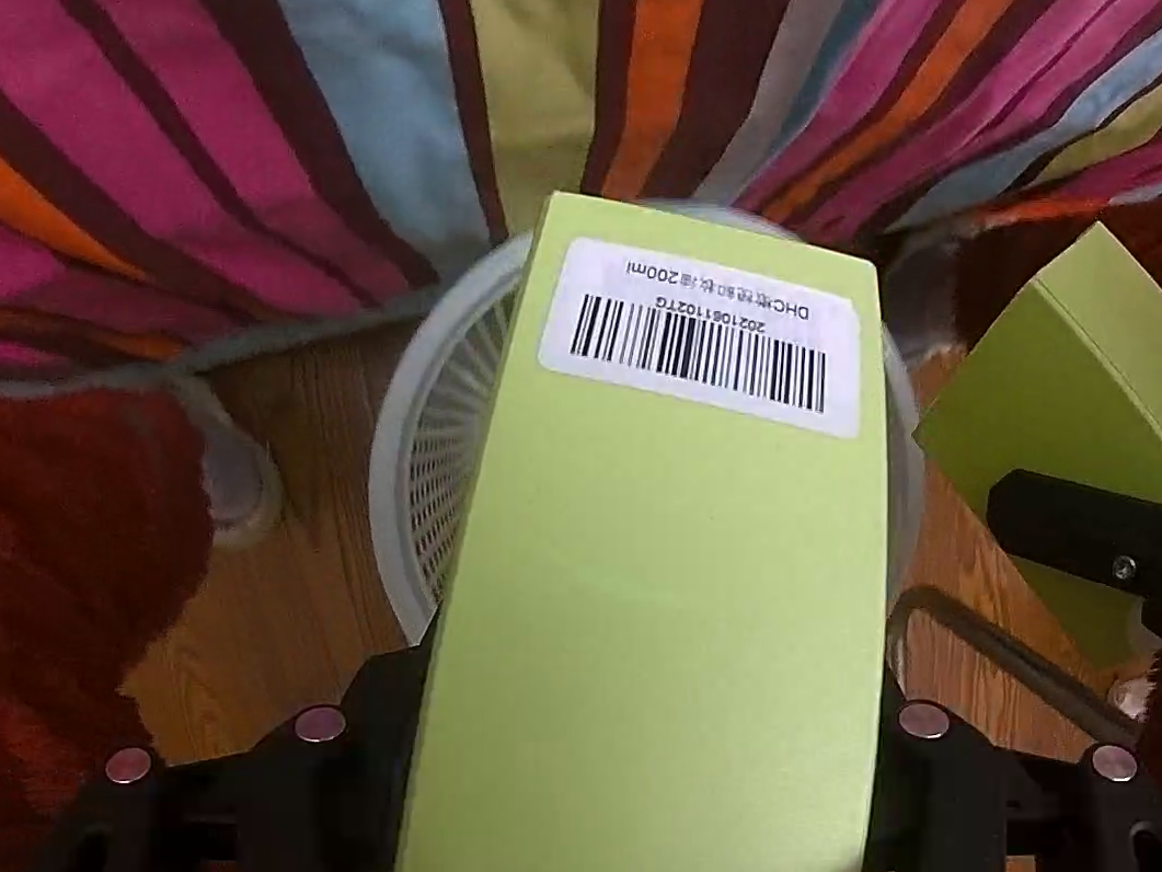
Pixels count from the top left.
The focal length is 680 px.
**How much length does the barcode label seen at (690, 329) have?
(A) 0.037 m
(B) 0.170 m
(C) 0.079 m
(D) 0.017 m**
A

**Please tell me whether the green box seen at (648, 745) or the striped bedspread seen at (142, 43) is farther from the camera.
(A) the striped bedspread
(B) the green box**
A

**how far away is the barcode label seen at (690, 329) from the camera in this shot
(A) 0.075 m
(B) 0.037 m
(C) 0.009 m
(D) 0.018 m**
A

